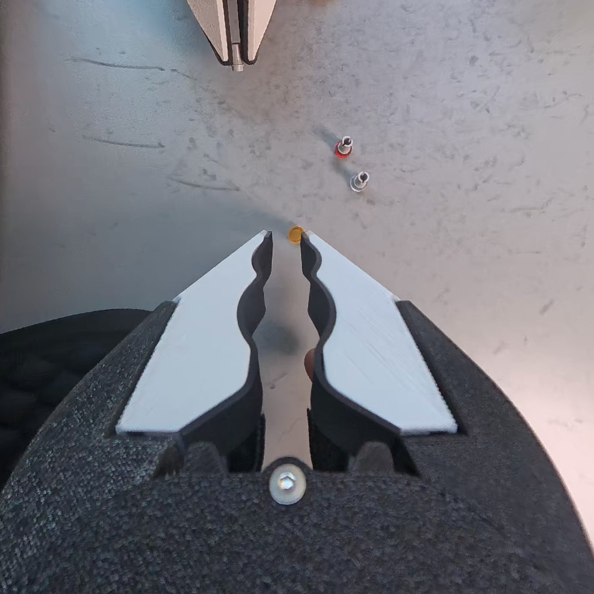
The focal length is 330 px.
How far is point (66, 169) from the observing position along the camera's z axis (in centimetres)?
15.0

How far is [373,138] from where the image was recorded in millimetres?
157

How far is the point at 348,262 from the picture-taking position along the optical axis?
0.112m

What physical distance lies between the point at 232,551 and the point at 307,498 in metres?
0.012

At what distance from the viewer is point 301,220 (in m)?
0.158

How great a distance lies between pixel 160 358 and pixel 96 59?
15.8cm

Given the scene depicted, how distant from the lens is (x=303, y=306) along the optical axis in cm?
16.1

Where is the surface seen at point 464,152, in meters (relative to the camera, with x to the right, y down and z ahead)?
(0.083, -0.073, 0.160)

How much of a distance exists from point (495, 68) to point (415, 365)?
0.169 meters

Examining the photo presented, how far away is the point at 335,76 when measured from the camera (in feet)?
0.506

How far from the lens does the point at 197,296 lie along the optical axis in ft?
0.318

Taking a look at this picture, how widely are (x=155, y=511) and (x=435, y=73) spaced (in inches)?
7.82

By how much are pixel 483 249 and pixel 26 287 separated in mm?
218

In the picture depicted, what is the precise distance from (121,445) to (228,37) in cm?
14.1

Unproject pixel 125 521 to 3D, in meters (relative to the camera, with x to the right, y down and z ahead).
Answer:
(-0.024, 0.031, 0.050)

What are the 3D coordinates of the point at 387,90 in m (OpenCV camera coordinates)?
(0.045, -0.103, 0.156)

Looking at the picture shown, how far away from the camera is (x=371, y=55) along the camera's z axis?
6.08 inches

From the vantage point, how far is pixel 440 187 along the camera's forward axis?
0.161m
